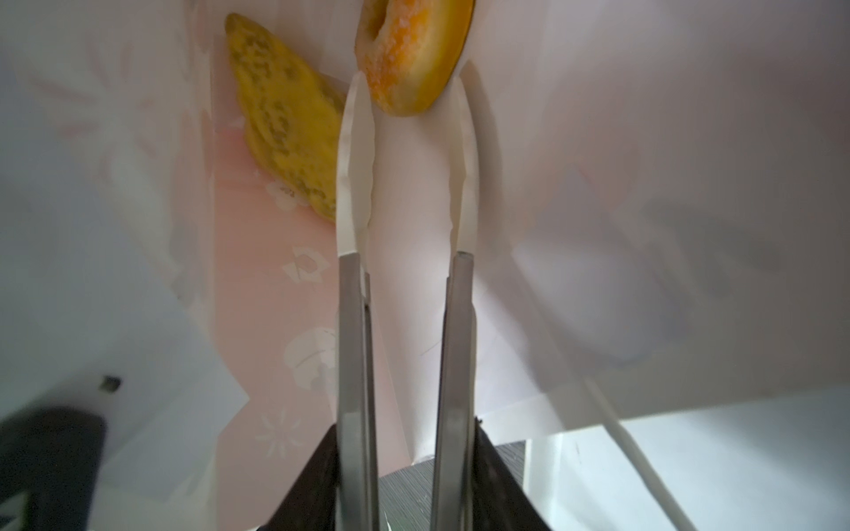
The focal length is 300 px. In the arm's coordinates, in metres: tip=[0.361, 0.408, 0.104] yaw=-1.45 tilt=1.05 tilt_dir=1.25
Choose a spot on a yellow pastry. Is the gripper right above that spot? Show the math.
Yellow pastry: at (284, 133)
Spot straight below the gripper: (544, 376)
Offset right in the picture ≈ -0.126 m
Offset up in the picture ≈ 0.121 m
Picture right, in the arm's axes = (cos(yaw), sin(yaw)) = (cos(-1.45), sin(-1.45)) = (0.121, -0.993)
Picture up, in the arm's axes = (-sin(yaw), cos(yaw)) = (0.993, 0.121)
Move = offset right * picture right + offset up * picture up = -0.126 * (0.121, -0.993) + 0.121 * (0.993, 0.121) = (0.105, 0.140) m
New position = tip + move = (0.361, 0.408) + (0.105, 0.140) = (0.466, 0.548) m
Length of the move = sqrt(0.105^2 + 0.140^2) = 0.175 m
Lined up (within 0.02 m)? 0.175 >= 0.02, so no
